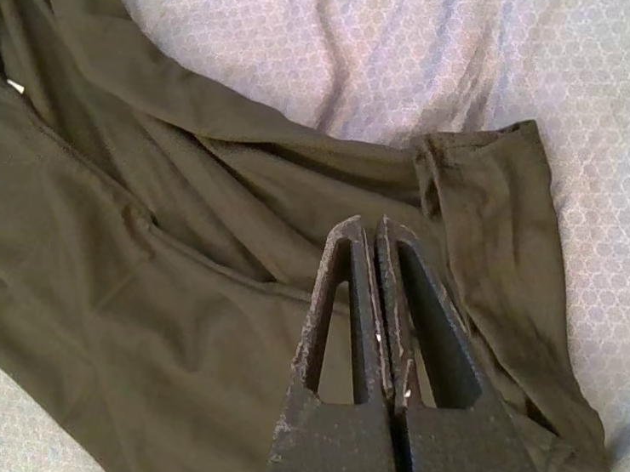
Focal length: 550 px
Operator: Of point (498, 270) and point (95, 354), which has the smaller depth?
Robot: Point (498, 270)
Operator: Kindly provide the distance between point (95, 354) and point (498, 270).
Robot: 0.229 m
Operator: Depth of point (507, 373) from the viewer?
Robot: 0.250 m
Operator: What distance is point (219, 262) from the camera at?
Robot: 0.309 m
Operator: Which is closest to the camera between point (265, 189) and point (599, 159)?
Robot: Point (599, 159)
Operator: Camera distance of point (304, 172)?
Robot: 0.290 m
